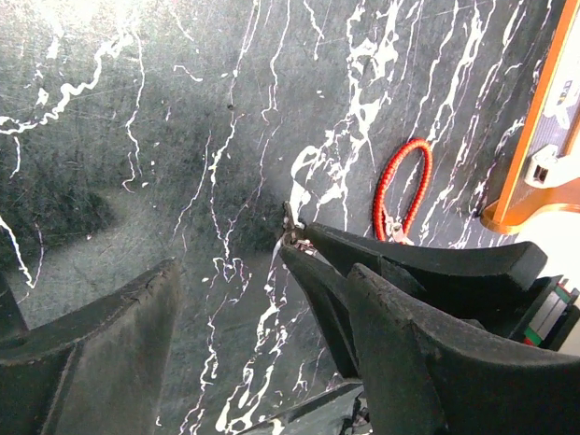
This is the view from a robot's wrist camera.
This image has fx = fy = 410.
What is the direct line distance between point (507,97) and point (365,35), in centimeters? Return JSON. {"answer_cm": 23.0}
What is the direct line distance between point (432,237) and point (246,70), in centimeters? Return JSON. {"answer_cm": 28.6}
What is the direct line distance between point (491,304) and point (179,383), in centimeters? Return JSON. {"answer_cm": 16.7}
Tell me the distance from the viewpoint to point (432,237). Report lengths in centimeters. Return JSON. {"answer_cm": 39.7}
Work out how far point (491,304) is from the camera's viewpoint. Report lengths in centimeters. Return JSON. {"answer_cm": 17.3}
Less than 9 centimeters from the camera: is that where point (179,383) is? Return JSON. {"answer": false}
